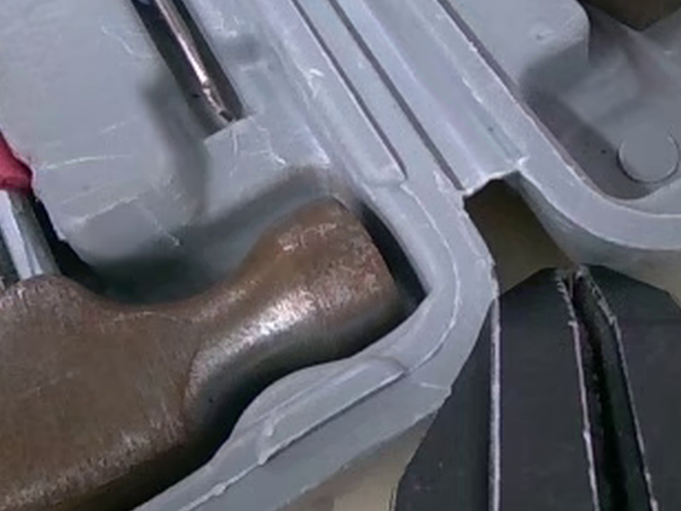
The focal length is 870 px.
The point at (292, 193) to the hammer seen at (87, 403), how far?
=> approximately 3.4 centimetres
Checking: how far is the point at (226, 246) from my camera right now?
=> approximately 10.8 centimetres
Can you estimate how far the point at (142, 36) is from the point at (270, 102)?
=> approximately 1.9 centimetres
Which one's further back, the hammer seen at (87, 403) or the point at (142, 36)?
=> the point at (142, 36)
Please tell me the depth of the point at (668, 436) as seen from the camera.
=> approximately 6.3 centimetres
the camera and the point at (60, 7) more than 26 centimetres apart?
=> no
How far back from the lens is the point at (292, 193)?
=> approximately 10.9 centimetres
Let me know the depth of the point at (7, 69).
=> approximately 11.8 centimetres
